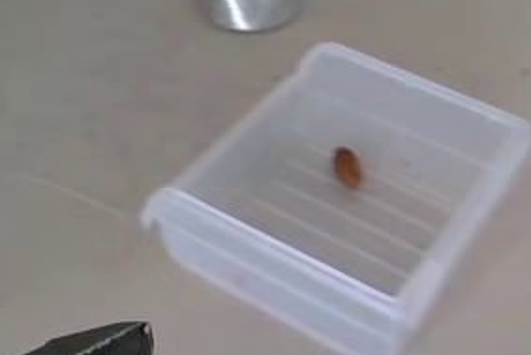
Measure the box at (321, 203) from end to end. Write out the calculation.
Physical size ≈ 10.7 cm
Opposite edges: (259, 308), (402, 70)
Size in pixels = √((402 - 259)² + (308 - 70)²) = 278 px
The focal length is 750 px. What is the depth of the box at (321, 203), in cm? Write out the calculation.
Distance from the camera = focal length × physical size / size in pixels = 750 × 10.7 / 278 = 28.9 cm
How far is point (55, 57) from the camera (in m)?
0.348
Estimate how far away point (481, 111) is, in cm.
27.2
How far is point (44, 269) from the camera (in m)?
0.272
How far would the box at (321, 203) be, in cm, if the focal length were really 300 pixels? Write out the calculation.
Distance from the camera = focal length × physical size / size in pixels = 300 × 10.7 / 278 = 11.5 cm
